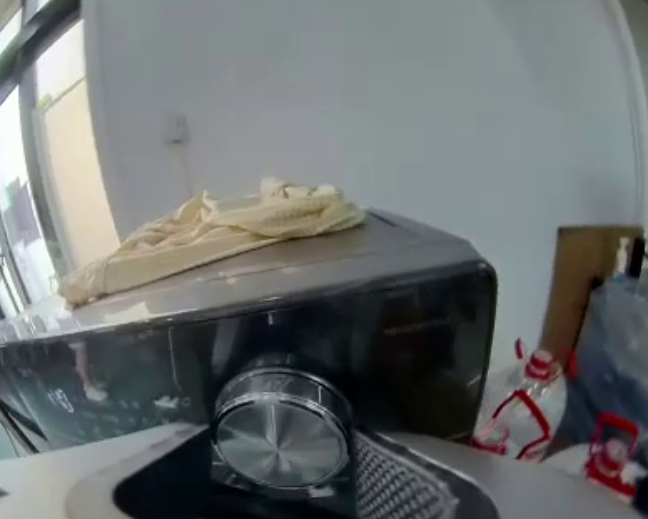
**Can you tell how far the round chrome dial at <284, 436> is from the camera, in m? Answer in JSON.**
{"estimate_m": 0.092}

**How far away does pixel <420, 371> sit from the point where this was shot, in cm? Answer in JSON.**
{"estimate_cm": 10.8}

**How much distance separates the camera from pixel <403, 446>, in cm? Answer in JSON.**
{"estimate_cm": 7.5}

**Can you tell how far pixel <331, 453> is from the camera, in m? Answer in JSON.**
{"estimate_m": 0.094}

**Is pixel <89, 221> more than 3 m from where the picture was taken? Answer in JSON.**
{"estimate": false}

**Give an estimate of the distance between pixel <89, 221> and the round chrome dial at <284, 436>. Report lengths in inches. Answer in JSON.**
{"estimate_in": 67.7}

